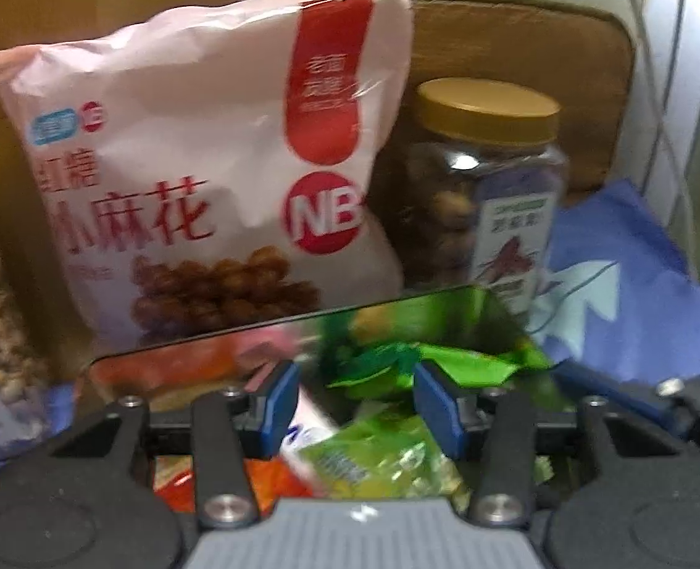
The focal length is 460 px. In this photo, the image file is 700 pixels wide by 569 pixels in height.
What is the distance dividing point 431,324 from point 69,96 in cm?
22.3

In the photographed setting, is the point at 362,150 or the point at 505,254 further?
the point at 505,254

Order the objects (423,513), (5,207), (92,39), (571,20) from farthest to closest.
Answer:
(571,20) → (5,207) → (92,39) → (423,513)

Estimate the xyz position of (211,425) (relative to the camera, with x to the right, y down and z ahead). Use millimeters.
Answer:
(-28, 28, 86)

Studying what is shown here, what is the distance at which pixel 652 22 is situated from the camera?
347mm

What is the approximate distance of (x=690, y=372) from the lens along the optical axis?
10.53 inches

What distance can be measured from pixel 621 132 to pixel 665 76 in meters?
0.088

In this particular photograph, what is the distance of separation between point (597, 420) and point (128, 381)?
200mm

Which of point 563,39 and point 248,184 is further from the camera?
point 563,39

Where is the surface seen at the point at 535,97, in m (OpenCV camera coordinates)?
(0.122, -0.122, 0.268)

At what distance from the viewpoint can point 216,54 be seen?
20.0cm

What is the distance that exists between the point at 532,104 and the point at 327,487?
0.240m

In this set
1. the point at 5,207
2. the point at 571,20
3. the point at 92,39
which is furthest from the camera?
the point at 571,20

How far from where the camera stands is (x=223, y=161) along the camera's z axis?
0.219 m

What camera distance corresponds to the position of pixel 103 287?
236mm

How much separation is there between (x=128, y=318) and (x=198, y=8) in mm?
179

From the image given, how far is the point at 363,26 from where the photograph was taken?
22.2cm

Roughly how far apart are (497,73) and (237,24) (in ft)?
0.672

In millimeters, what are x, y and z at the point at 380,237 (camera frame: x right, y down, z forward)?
(18, -28, 273)

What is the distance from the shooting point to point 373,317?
22.8 centimetres

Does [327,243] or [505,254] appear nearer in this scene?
[327,243]

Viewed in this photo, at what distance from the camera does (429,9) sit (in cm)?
26.8

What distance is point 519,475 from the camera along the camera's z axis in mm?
68
